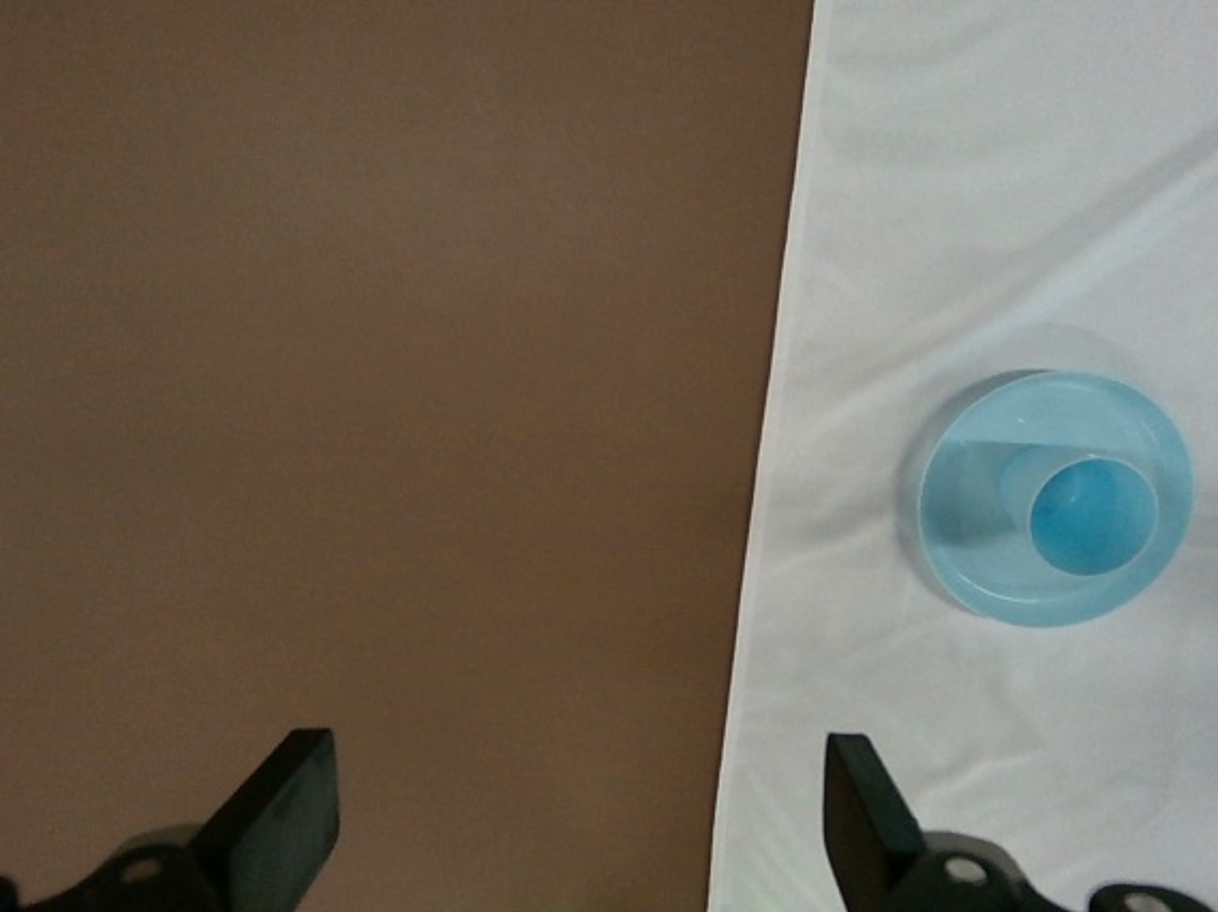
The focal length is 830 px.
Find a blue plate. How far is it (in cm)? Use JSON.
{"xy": [990, 564], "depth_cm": 59.3}
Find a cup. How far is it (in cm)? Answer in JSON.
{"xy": [1084, 506], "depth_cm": 54.9}
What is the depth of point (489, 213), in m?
0.569
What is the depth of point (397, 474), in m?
0.618
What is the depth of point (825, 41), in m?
0.528
